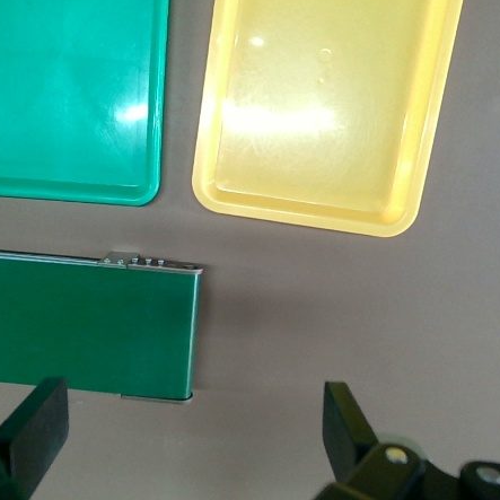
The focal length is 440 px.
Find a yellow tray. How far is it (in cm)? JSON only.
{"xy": [330, 53], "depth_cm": 50.4}
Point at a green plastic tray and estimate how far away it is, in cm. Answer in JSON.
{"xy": [56, 40], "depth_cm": 51.0}
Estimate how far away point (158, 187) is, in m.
0.519
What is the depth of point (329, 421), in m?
0.140
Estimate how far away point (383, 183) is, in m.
0.526
